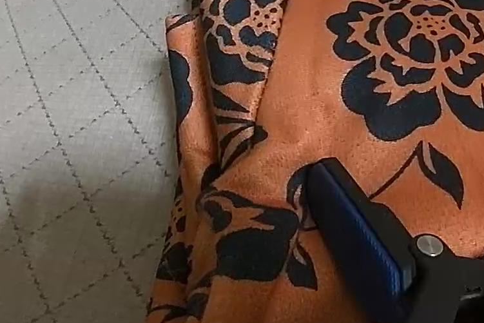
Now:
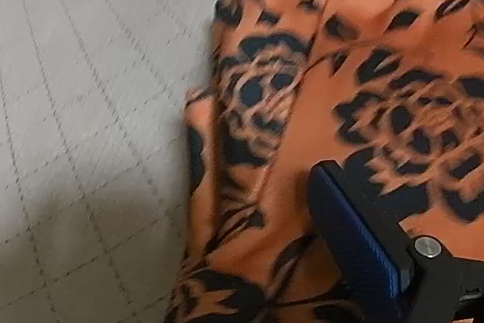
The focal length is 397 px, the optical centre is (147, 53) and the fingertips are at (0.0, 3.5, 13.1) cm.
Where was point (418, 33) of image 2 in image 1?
out of view
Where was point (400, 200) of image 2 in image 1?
[410, 109]
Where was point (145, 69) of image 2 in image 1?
[120, 15]
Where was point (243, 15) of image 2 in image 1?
out of view
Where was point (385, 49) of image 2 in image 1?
out of view
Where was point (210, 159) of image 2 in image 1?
[198, 85]
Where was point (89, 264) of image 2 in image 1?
[68, 213]
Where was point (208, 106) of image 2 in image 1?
[191, 29]
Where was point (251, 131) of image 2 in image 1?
[242, 46]
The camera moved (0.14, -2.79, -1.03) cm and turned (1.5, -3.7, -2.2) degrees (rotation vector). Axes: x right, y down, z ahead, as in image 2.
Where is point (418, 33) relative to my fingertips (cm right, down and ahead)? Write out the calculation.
Same point in image 1: out of view, so can't triangulate
Depth by eye ≈ 16.0 cm
Right of the camera ≈ 13.2 cm
Down from the camera ≈ -1.0 cm
Offset = (right, down, depth) - fingertips = (13.2, -1.0, 16.0) - (0.0, 3.5, 13.1) = (13.2, -4.5, 2.9) cm
Between the fingers? no
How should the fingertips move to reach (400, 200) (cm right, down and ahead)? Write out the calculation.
Same point in image 1: (410, 109)
Lens distortion: too large to triangulate
Depth by eye ≈ 10.2 cm
Right of the camera ≈ 8.1 cm
Down from the camera ≈ 4.7 cm
Offset = (right, down, depth) - fingertips = (8.1, 4.7, 10.2) - (0.0, 3.5, 13.1) = (8.1, 1.2, -2.9) cm
Between the fingers? no
